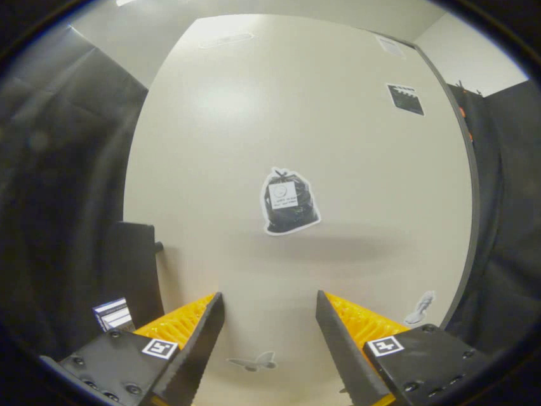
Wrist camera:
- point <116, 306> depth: 37 centimeters.
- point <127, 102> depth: 62 centimeters.
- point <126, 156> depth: 68 centimeters.
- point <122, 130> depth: 64 centimeters.
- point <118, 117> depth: 59 centimeters.
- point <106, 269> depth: 56 centimeters.
